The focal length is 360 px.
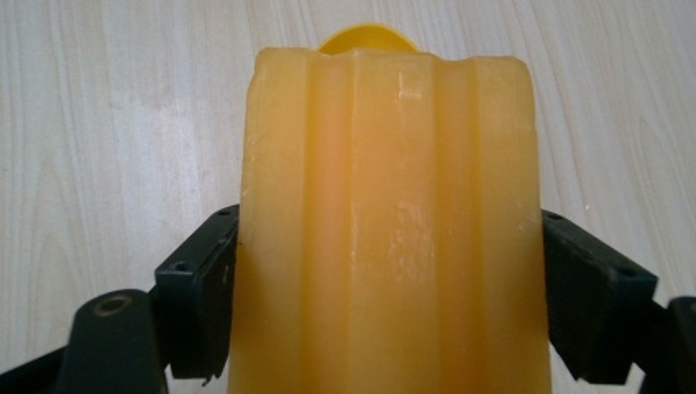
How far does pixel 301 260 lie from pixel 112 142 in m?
0.18

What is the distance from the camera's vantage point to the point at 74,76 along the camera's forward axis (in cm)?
20.1

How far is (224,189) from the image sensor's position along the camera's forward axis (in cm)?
19.9

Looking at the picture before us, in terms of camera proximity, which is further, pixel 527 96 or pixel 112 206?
pixel 112 206

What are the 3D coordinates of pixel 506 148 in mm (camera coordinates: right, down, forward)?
(35, -11, 78)

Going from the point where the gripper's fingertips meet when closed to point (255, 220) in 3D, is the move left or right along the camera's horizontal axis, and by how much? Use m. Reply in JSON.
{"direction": "left", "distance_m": 0.029}

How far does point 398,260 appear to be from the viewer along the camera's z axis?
0.07 m

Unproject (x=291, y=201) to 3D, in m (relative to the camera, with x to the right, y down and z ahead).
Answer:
(-0.012, 0.001, 0.076)

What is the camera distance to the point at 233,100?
0.21 metres

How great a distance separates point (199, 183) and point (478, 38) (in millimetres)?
191

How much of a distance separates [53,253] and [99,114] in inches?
3.11

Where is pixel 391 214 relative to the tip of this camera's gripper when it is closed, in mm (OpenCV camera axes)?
(0, -3, -38)

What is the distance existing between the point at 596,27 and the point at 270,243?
269 mm

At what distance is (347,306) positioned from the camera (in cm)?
7.2

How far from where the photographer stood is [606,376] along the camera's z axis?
0.07m

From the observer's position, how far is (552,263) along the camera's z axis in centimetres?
7.7

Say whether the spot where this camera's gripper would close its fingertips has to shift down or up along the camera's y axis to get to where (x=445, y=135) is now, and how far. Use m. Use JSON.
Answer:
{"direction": "up", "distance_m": 0.020}

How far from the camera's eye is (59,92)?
0.20m

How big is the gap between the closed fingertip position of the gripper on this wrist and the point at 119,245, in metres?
0.15

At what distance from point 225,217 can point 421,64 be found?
0.190 feet

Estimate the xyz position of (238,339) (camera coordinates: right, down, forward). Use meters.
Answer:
(-0.023, 0.030, 0.075)

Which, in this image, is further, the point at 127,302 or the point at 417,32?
the point at 417,32

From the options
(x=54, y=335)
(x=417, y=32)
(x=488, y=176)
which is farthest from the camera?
(x=417, y=32)

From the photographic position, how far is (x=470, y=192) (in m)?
0.08

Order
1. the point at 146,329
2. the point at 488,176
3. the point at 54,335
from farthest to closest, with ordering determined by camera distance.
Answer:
the point at 54,335
the point at 488,176
the point at 146,329

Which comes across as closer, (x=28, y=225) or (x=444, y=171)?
(x=444, y=171)

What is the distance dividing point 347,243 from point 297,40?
179 millimetres
